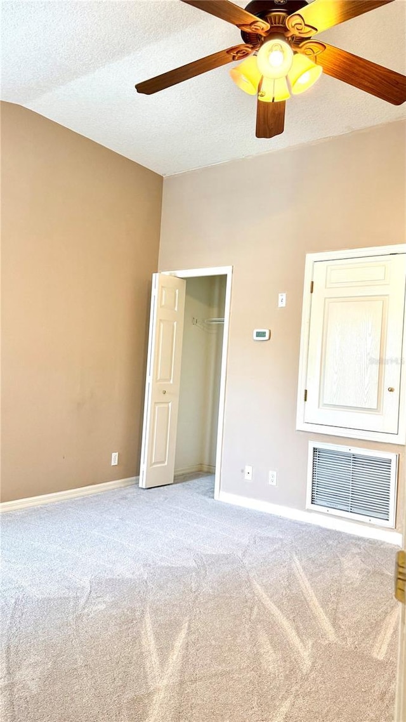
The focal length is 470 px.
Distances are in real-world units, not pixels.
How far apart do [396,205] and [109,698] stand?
345cm

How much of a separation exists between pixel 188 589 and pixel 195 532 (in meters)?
0.91

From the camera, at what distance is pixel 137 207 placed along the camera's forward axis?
182 inches

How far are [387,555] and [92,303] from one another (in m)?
3.07

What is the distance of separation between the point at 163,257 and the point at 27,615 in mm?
3568

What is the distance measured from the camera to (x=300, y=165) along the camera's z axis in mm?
3967

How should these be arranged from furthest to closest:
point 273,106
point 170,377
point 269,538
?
point 170,377 → point 269,538 → point 273,106

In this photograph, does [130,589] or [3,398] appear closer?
[130,589]

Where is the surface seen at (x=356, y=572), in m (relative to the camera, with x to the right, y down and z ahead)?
(0.92, 1.28, 2.80)

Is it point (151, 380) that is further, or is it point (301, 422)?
point (151, 380)

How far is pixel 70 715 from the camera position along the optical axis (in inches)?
60.0

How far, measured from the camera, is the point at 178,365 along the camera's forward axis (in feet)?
15.8

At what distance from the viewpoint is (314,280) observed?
3.81 metres

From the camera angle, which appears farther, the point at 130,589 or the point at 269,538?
the point at 269,538

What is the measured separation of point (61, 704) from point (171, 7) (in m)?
3.19

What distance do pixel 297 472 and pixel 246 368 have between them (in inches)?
39.5

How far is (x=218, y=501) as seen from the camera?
4.22 m

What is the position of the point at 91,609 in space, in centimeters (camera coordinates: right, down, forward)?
(-53, 117, 220)

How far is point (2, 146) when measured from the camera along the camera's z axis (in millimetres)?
3480

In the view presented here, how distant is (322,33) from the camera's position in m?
2.62

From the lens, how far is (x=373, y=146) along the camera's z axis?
3.58 meters

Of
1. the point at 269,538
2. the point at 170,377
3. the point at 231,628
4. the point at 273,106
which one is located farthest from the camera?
the point at 170,377

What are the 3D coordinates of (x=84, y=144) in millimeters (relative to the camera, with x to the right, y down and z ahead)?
(-1042, -1892, 4074)
